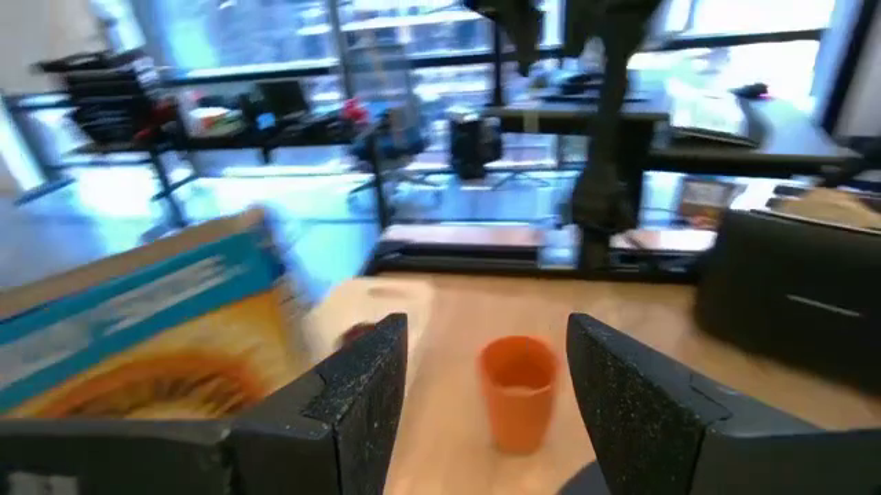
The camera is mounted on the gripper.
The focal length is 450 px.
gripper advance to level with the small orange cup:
11 inches.
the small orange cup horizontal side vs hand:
Right.
